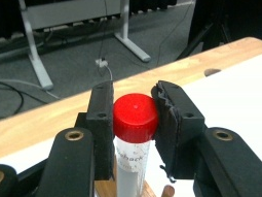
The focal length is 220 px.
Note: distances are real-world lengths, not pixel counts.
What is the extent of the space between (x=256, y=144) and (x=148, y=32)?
6.143ft

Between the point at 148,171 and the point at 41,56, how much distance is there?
1635mm

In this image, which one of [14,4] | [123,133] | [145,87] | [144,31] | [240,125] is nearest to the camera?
[123,133]

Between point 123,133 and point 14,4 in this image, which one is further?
point 14,4

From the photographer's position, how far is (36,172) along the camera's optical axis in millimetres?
67

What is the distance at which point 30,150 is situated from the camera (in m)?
0.30

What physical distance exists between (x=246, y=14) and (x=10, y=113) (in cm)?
144.1

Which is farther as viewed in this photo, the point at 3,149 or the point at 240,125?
the point at 240,125

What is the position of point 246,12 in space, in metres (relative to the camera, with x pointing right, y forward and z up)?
(0.648, 1.298, 0.484)

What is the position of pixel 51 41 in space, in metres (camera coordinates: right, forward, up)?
(-0.675, 1.841, 0.481)

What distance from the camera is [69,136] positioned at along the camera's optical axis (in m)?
0.07

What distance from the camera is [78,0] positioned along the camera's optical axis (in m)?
1.53

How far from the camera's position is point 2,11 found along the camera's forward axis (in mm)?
1690

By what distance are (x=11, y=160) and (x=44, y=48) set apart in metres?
1.67

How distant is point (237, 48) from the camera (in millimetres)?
592

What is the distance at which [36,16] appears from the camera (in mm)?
1450

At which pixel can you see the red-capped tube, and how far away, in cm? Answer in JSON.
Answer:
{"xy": [133, 144], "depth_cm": 9.3}

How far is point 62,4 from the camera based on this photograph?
4.882ft
